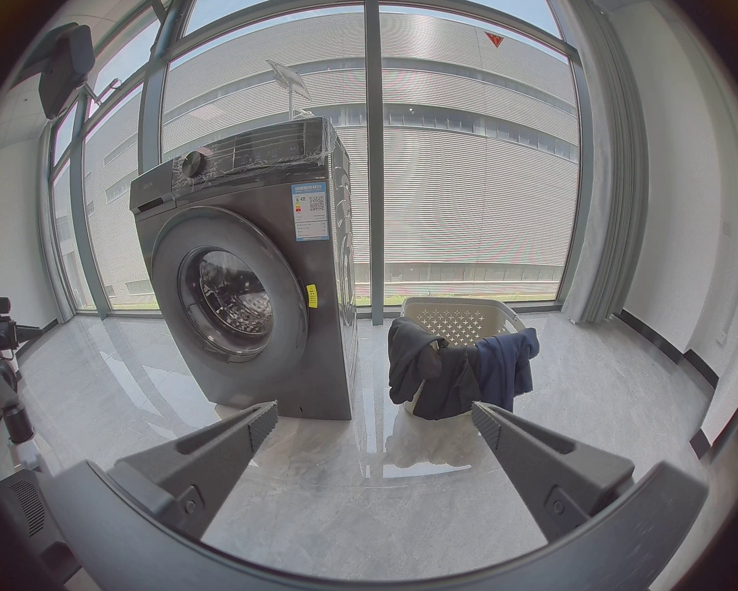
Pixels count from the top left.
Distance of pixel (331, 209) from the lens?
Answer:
383mm.
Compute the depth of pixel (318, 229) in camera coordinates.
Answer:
393mm.
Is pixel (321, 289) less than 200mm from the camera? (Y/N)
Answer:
N.
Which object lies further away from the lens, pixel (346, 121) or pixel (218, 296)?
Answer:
Pixel (346, 121).
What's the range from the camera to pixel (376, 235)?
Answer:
1026mm.
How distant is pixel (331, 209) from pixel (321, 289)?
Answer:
166mm.
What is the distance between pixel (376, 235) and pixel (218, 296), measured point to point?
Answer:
751mm.
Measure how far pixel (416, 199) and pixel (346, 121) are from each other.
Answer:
560mm.
